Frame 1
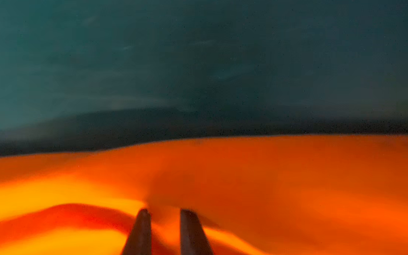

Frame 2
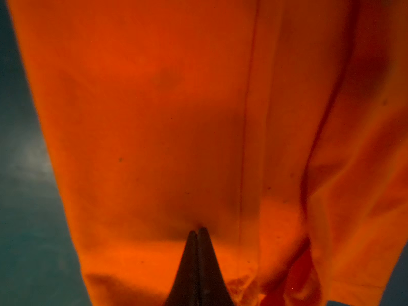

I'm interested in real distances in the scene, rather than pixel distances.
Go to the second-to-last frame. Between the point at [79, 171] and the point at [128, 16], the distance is fifty-nine millimetres.
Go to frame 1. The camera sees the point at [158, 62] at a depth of eighty-six millimetres.
